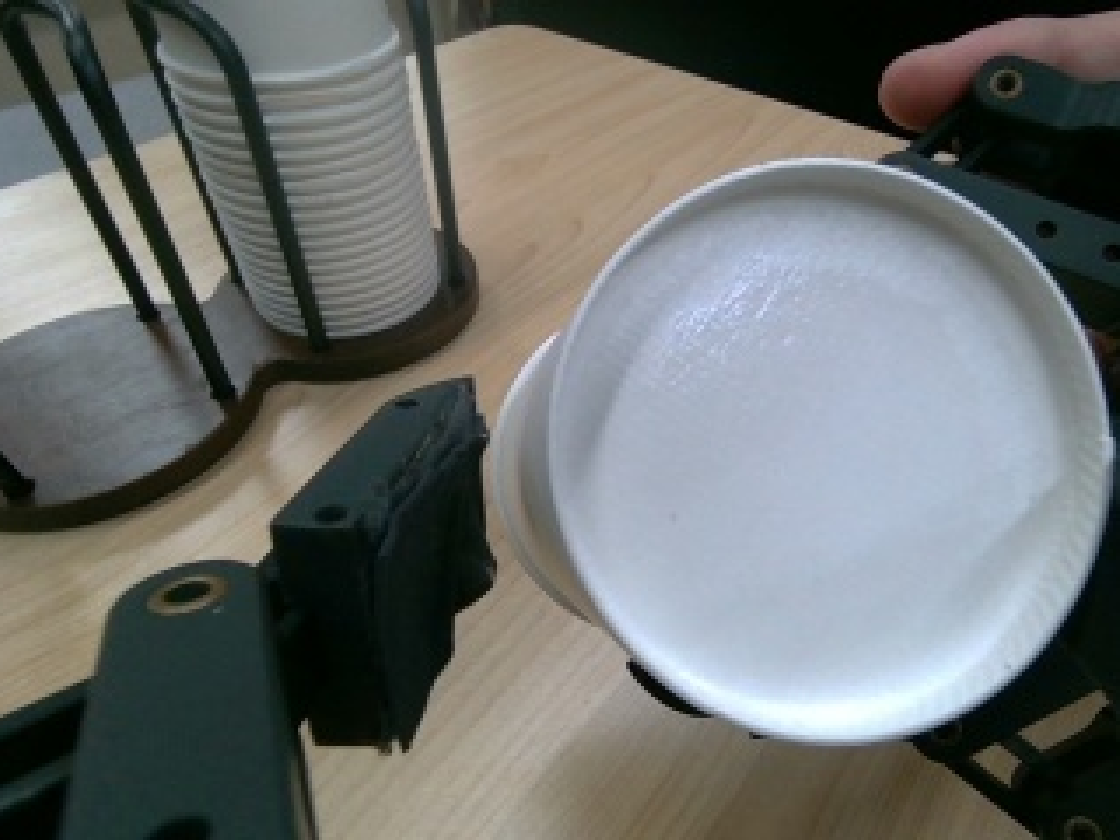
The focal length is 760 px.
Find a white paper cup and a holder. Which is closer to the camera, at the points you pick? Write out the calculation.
White paper cup: pixel (803, 446), depth ~ 7.7 cm
Holder: pixel (71, 425), depth ~ 25.6 cm
Compare the depths: 7.7 < 25.6
Closer to the camera: white paper cup
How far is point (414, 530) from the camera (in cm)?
8.3
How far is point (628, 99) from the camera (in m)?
0.511
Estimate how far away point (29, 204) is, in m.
0.378
